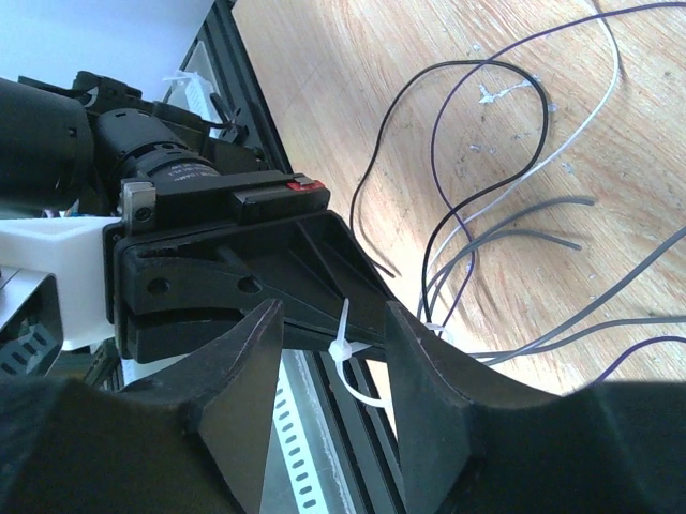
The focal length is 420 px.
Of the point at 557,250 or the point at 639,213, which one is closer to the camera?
the point at 639,213

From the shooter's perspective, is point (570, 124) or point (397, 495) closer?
point (570, 124)

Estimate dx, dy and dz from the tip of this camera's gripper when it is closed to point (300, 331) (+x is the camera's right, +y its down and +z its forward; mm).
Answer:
(-13, 12, 29)

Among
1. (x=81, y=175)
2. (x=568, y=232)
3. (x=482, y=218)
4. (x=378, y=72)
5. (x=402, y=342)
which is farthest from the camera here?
(x=378, y=72)

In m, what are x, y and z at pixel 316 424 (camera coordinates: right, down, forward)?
(-0.025, 0.144, 0.367)

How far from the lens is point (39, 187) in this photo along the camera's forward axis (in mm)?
189

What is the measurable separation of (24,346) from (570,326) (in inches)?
10.08

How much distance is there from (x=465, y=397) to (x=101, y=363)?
2.777ft

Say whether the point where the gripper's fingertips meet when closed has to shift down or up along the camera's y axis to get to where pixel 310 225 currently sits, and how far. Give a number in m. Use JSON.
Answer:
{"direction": "up", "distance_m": 0.034}

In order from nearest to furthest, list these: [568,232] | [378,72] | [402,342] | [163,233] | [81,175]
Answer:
[402,342] → [163,233] → [81,175] → [568,232] → [378,72]

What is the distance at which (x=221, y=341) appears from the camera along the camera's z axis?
0.10 m

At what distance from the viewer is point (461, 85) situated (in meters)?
0.30

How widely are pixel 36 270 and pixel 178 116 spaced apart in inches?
10.22

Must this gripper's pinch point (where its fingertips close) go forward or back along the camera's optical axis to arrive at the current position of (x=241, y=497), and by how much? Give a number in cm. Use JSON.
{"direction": "back", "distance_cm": 5.6}

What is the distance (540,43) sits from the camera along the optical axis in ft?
0.85

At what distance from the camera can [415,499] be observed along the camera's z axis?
88 millimetres

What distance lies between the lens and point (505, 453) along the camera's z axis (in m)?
0.05

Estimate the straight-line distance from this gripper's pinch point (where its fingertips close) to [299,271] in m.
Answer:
0.05

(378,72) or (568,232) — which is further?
(378,72)

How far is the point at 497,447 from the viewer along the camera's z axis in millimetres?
48

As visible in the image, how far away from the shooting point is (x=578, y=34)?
243 millimetres

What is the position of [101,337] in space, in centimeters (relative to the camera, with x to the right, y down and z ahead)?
(-10.4, 3.3, 17.8)

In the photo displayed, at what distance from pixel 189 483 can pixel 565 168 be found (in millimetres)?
249

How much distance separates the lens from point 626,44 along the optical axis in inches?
8.85

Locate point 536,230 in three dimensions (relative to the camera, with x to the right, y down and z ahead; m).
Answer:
(0.115, -0.017, 0.251)

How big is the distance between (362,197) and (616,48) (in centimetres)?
19.6

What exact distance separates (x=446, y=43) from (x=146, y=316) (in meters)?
0.28
